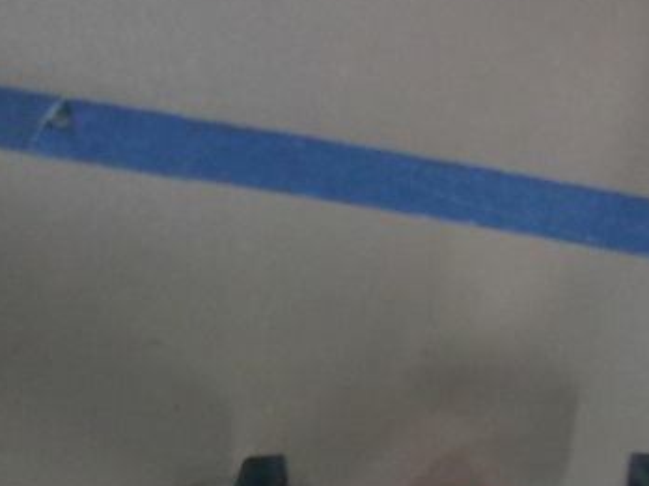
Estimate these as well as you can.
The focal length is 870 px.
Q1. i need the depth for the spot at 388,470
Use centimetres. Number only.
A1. 15.5

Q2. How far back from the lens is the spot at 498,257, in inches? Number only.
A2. 5.7

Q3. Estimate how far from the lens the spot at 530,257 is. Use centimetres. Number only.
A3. 14.5

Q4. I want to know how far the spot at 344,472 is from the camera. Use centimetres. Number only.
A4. 15.6

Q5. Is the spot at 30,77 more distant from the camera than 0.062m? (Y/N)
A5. Y

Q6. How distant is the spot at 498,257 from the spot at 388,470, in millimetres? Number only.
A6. 44

